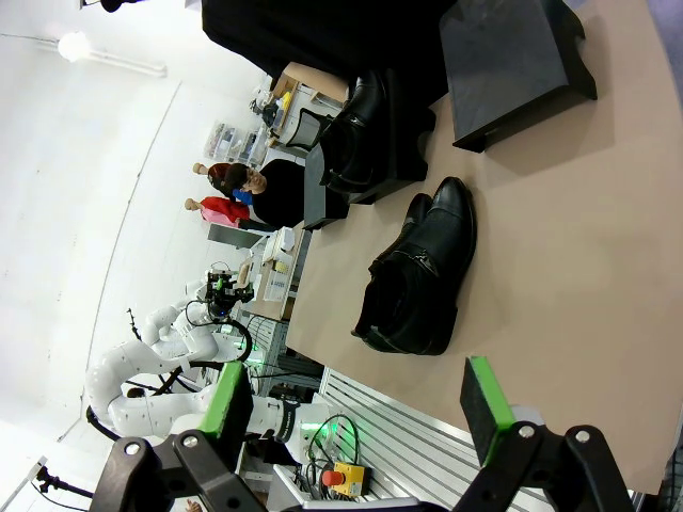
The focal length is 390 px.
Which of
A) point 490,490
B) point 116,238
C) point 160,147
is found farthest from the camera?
point 160,147

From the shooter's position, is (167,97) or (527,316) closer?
(527,316)

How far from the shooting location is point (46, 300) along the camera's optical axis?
3728 mm

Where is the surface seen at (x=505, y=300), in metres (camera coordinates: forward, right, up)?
(0.438, 0.197, -0.045)

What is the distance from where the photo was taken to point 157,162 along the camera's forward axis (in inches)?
186.24

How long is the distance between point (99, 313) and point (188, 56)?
345.4 cm

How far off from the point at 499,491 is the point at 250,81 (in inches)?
217.40

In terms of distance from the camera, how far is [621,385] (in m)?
0.263

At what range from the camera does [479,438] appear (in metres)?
0.115

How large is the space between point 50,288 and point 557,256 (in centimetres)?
511.8

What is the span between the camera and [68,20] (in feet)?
10.740

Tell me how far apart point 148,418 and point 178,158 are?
15.581ft

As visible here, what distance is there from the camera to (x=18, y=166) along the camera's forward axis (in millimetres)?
3675

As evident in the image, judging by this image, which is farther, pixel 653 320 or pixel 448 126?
pixel 448 126

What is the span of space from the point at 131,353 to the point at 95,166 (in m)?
4.437

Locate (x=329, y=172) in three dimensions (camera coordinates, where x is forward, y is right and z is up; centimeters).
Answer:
(79.0, -2.8, 19.0)

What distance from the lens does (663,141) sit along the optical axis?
268 mm

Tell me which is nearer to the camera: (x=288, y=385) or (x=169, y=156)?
(x=288, y=385)

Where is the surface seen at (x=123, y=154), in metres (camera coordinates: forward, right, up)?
(4.463, -2.946, 1.468)

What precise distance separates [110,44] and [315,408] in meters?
5.273

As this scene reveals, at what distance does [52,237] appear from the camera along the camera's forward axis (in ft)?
12.683

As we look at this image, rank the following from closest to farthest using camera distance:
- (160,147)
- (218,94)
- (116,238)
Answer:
(116,238), (160,147), (218,94)

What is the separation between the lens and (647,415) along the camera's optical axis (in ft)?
0.750
